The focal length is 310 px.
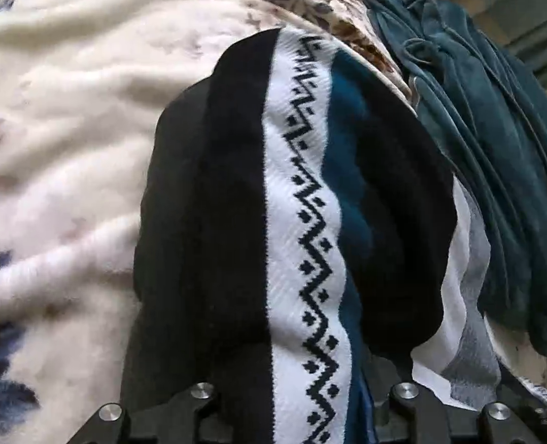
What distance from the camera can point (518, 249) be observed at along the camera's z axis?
32.0 centimetres

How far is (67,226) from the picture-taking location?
10.7cm

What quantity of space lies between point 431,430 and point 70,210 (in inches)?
5.66

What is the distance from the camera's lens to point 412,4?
1.728 feet

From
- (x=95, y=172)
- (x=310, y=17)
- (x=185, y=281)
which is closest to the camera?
(x=185, y=281)

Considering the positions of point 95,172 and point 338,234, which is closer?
point 338,234

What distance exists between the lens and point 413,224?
11.5cm

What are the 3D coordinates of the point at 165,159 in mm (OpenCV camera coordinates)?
(-43, -25, 117)

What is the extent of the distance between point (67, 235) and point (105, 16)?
16.3 centimetres

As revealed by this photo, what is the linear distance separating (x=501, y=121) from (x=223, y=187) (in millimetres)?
490

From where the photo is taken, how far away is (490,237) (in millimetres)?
327

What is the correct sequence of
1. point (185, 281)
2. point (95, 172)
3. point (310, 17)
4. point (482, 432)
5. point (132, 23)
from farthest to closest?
1. point (310, 17)
2. point (132, 23)
3. point (95, 172)
4. point (185, 281)
5. point (482, 432)

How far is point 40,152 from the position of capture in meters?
0.11

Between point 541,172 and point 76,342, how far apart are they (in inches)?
22.05

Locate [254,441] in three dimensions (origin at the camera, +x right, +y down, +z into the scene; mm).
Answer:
(-6, 53, 62)

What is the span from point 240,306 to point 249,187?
0.03 m

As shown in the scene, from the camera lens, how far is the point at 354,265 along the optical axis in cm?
9.7

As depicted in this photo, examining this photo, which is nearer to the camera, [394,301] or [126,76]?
[394,301]

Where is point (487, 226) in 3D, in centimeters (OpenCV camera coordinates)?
(26.9, 0.0, 33.0)

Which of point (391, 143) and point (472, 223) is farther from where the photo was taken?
point (472, 223)

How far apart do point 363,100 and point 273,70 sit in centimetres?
3.8

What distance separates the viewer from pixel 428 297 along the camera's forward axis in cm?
11.7

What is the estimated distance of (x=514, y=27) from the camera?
0.76 meters
